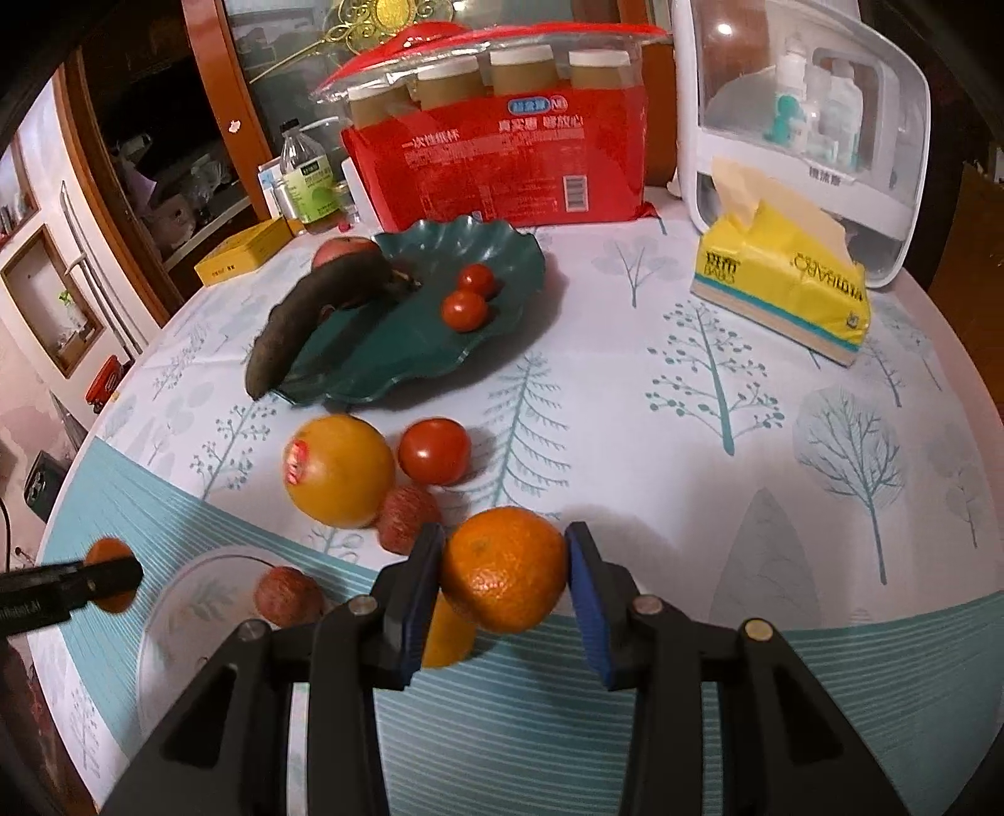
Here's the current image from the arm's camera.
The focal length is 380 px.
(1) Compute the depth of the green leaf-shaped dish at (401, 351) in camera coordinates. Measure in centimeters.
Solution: ~25.2 centimeters.
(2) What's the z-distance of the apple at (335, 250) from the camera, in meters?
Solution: ~0.266 meters.
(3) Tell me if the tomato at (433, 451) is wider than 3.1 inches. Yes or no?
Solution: No.
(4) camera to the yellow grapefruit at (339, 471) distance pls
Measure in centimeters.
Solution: ~14.9 centimeters.
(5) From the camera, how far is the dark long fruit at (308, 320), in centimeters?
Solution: ~22.4 centimeters.
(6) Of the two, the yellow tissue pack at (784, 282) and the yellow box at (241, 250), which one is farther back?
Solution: The yellow box.
